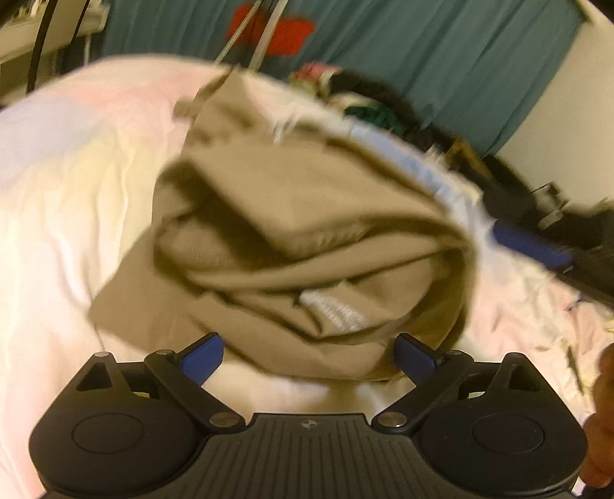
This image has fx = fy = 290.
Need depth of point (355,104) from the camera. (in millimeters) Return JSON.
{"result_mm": 1104}

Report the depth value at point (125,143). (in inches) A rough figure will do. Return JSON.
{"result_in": 9}

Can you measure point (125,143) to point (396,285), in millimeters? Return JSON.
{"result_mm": 273}

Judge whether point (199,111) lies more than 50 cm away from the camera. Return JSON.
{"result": false}

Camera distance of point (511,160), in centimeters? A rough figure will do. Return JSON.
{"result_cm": 159}

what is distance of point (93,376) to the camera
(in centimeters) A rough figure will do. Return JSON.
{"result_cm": 7}

